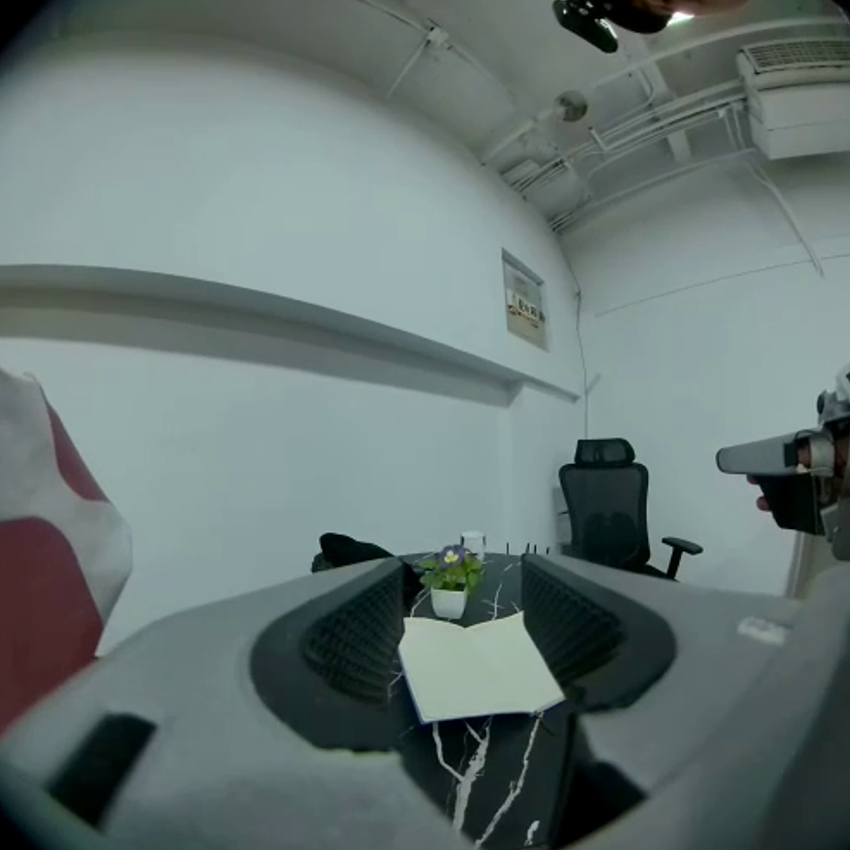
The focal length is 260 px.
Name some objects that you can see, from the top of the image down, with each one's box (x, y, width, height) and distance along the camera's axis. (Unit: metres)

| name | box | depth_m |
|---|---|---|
| black office chair | [559, 438, 144, 141] | 1.280 |
| white cup | [460, 531, 26, 29] | 0.713 |
| black bag | [312, 533, 110, 74] | 0.534 |
| potted flower plant | [419, 545, 64, 74] | 0.453 |

